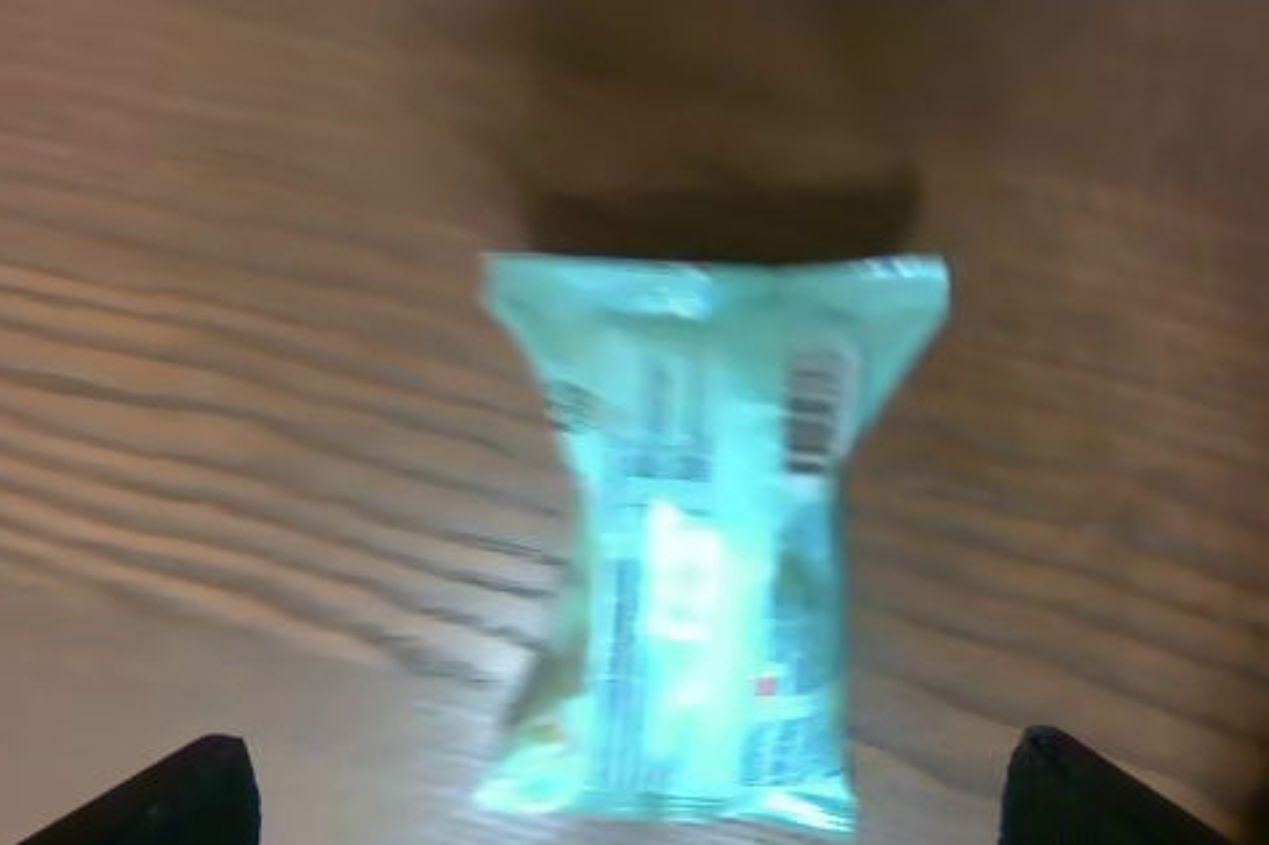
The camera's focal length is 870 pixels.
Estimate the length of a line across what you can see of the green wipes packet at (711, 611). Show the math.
Real size ~ 12.1 cm
Edges: (708, 820), (717, 266)
Apparent size = sqrt((717 - 708)**2 + (820 - 266)**2) = 554 px
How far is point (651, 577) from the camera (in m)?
0.164
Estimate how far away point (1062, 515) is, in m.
0.193
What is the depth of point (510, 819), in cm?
22.2
